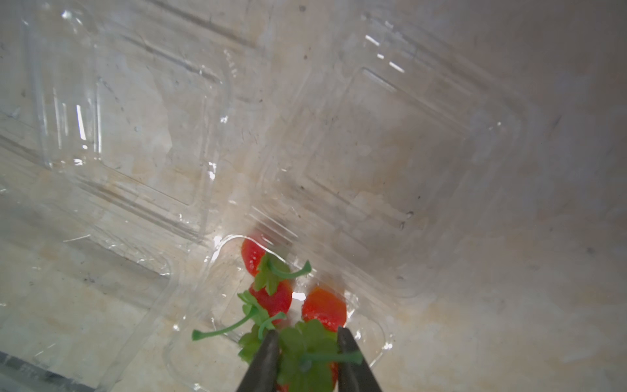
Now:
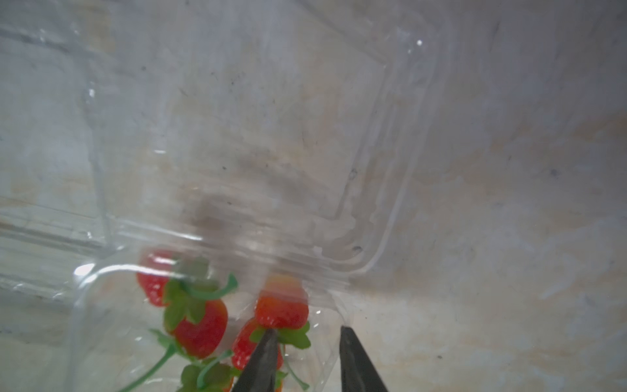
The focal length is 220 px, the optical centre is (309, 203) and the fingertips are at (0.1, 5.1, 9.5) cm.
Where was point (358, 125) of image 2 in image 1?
[424, 176]
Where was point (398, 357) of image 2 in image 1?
[416, 384]
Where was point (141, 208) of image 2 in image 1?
[228, 204]
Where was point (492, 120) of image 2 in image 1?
[543, 196]
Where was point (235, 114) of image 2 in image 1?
[322, 147]
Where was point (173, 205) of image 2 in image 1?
[253, 208]
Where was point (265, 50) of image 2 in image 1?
[358, 104]
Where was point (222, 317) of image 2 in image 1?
[288, 298]
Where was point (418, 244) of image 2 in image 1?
[455, 286]
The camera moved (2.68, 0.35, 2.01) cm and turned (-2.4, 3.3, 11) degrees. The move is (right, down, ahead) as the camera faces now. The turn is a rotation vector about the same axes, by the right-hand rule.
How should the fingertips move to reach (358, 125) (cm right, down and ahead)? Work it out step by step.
Match in image 1: (424, 176)
Lens distortion: small
With the camera's turn undone = (424, 176) rotated by (2.4, -3.3, -11) degrees = (401, 148)
Shift in x = 401 - 358 = 43 px
Pixels from centre = 401 - 309 = 92 px
Depth = (focal length * move right - pixels from centre * move ahead) / shift = (220 * 2.68 - 92 * 2.01) / 43 = (589.6 - 184.92) / 43 = 404.68 / 43 = 9.4 cm
Right of the camera ≈ 2.1 cm
Down from the camera ≈ -3.1 cm
From the fingertips = (right, down, depth) - fingertips = (2.1, -3.1, 9.4) - (0.1, 5.1, 9.5) = (2.0, -8.2, -0.1) cm
Is that point where the fingertips would close? no
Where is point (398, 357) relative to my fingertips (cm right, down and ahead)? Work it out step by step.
Match in image 1: (416, 384)
Lens distortion: small
With the camera's turn undone = (416, 384) rotated by (2.4, -3.3, -11) degrees = (427, 343)
Shift in x = 427 - 398 = 29 px
Pixels from centre = 427 - 309 = 118 px
Depth = (focal length * move right - pixels from centre * move ahead) / shift = (220 * 2.68 - 118 * 2.01) / 29 = (589.6 - 237.18) / 29 = 352.42 / 29 = 12.2 cm
Right of the camera ≈ 4.9 cm
Down from the camera ≈ 8.0 cm
From the fingertips = (right, down, depth) - fingertips = (4.9, 8.0, 12.2) - (0.1, 5.1, 9.5) = (4.8, 2.9, 2.7) cm
Is that point where the fingertips would close? no
